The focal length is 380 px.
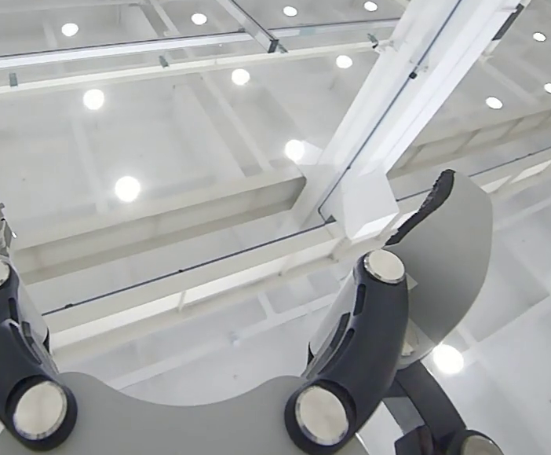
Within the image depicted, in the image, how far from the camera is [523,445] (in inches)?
131.78

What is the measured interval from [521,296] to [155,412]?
446.5 cm

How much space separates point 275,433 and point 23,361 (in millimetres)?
47

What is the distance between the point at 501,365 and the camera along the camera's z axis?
354.9 cm

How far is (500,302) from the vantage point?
12.586 feet

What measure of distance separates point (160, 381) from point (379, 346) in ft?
11.443

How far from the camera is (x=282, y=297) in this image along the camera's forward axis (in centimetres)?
373.4

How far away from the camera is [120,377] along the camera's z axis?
3.121m

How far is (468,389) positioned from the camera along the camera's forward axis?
11.137ft

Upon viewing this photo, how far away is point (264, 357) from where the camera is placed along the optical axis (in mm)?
3477

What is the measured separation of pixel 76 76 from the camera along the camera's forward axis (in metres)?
3.334

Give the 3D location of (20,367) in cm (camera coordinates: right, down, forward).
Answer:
(-4.7, 2.6, 6.7)

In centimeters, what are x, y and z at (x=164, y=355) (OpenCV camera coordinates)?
(-95.2, 107.7, 327.9)

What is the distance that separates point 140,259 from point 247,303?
1.078m
